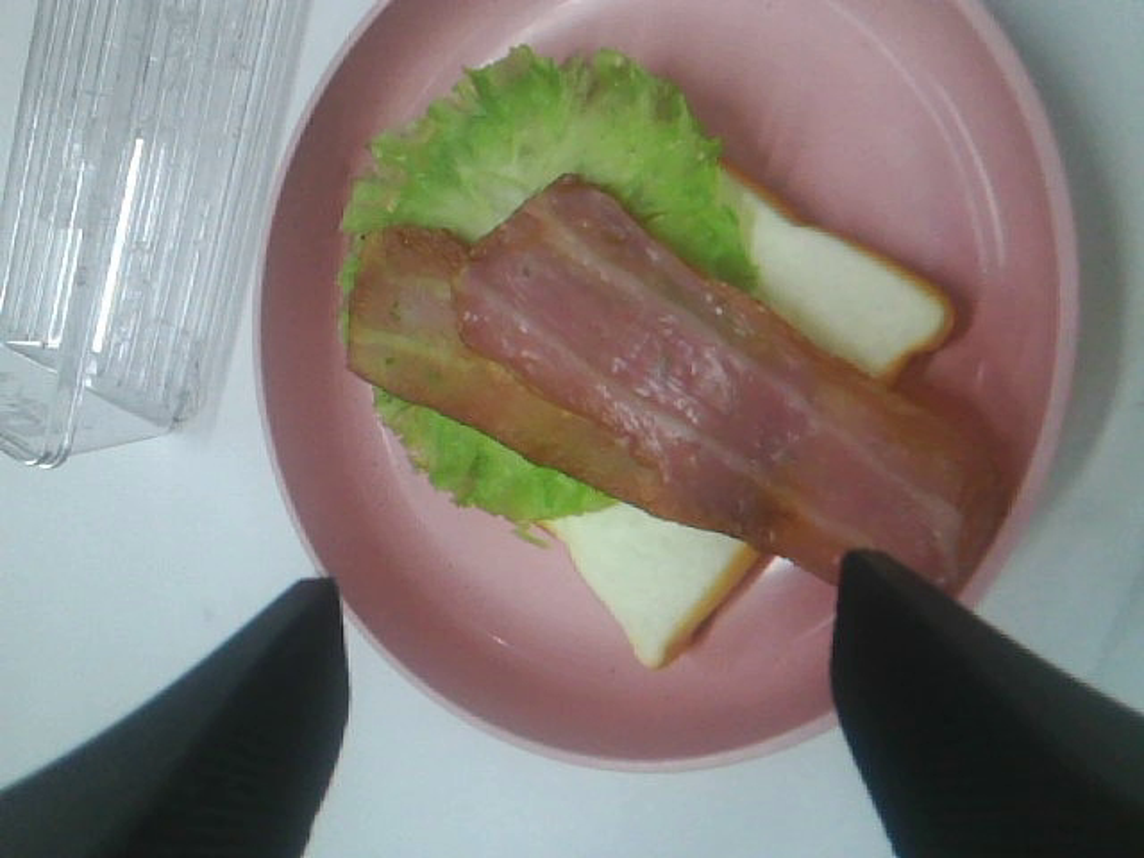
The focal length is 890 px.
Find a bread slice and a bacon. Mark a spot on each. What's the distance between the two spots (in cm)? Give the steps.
Bread slice: at (662, 572), depth ≈ 21.1 cm
Bacon: at (776, 447), depth ≈ 18.9 cm
Gap across the image ≈ 3.8 cm
Depth gap = 21.1 − 18.9 = 2.2 cm
Distance = √(gap across the image² + depth gap²) = √(3.8² + 2.2²) = 4.4 cm
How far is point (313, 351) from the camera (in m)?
0.261
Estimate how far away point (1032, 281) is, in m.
0.176
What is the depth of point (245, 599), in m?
0.305
